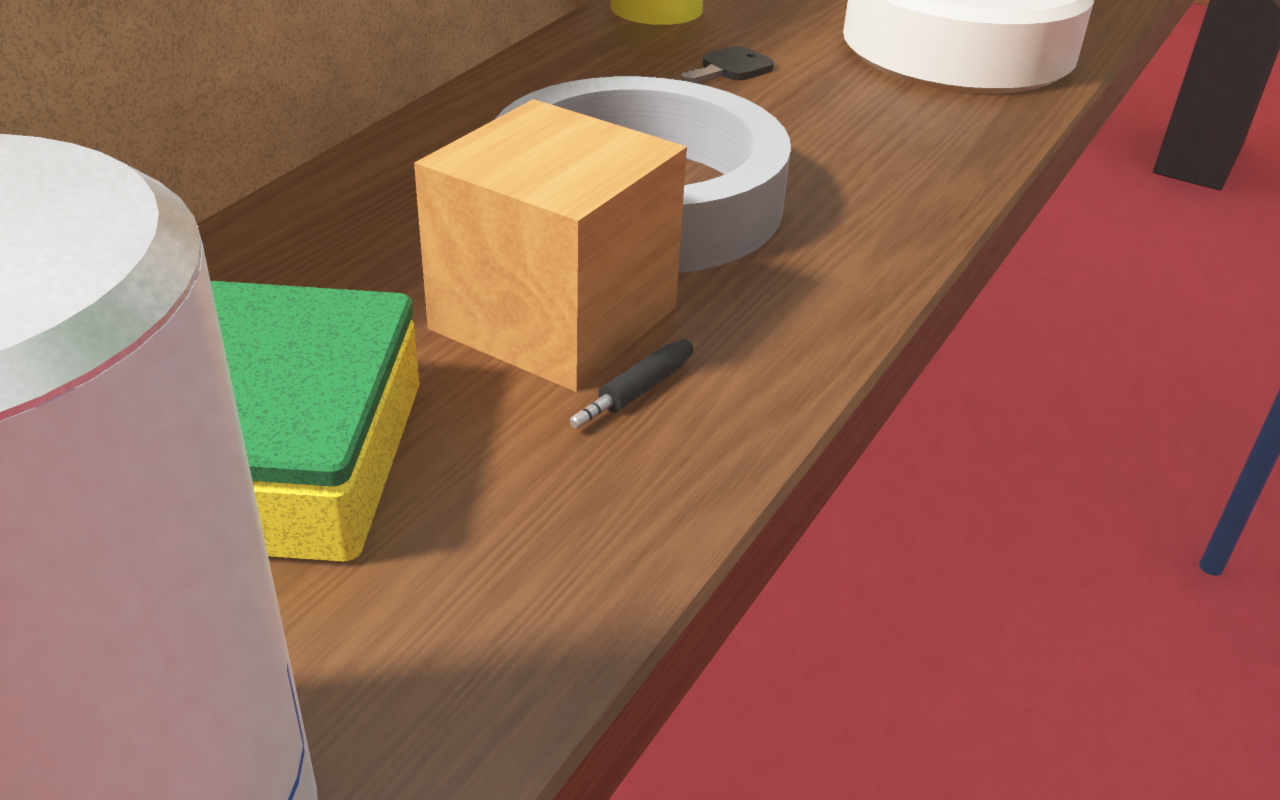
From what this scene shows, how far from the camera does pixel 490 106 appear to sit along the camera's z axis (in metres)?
0.464

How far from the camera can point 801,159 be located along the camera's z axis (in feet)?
1.437

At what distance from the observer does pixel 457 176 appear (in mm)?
303

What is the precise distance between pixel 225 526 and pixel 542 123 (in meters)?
0.203

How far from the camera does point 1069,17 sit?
0.483m

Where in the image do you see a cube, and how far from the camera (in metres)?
(551, 239), 0.295 metres

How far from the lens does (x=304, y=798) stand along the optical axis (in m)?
0.197

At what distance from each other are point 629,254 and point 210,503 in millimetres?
184

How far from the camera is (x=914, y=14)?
483mm

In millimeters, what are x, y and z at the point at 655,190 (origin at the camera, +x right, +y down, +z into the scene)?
(4, -56, 316)

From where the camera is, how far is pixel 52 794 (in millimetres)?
145

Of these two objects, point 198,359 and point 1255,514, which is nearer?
point 198,359

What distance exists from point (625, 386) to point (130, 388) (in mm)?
189

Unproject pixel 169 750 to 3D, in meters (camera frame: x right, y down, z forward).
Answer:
(-0.062, 0.046, 0.154)

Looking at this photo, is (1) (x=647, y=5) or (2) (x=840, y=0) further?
(2) (x=840, y=0)

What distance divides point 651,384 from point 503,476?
0.051m

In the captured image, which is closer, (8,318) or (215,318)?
(8,318)

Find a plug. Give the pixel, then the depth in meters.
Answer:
(636, 381), 0.312 meters

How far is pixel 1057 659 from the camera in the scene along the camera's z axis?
1.318m
